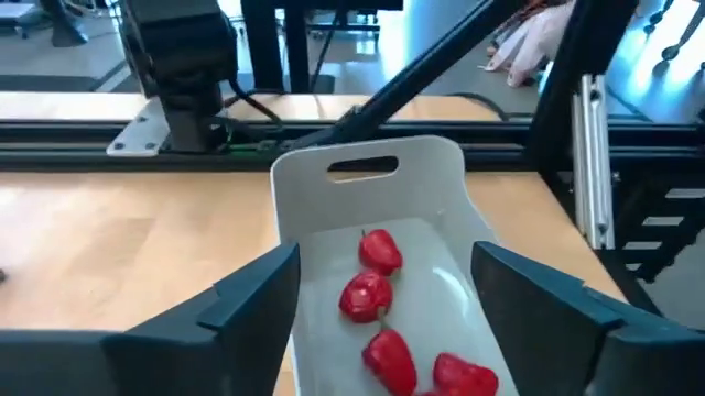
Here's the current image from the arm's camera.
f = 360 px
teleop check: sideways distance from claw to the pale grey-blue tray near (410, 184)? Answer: Right: 3.4 cm
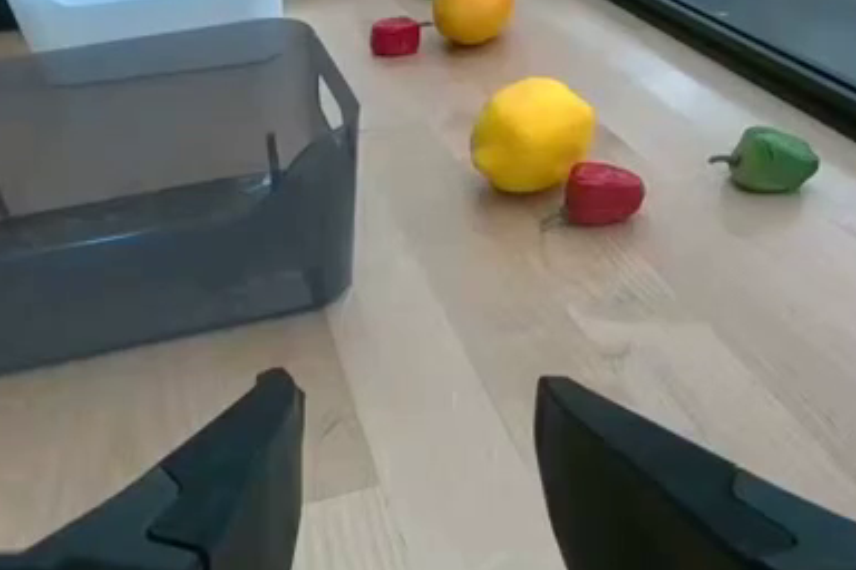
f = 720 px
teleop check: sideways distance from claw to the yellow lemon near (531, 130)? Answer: Right: 6.9 cm
